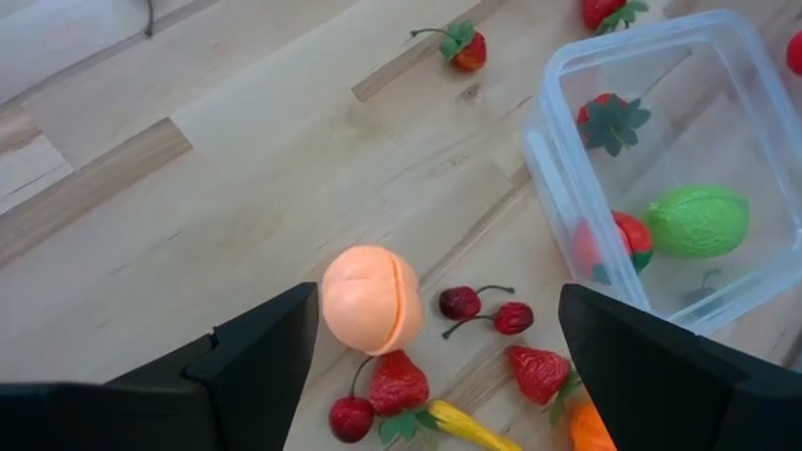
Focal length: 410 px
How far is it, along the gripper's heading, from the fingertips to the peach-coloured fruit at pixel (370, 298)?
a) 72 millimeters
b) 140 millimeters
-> a)
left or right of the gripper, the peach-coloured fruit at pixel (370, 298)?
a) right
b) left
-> b)
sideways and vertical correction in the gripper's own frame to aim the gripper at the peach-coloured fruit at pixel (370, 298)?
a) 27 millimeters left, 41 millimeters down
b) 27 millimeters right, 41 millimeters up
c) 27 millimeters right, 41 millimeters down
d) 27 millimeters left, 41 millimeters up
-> a)
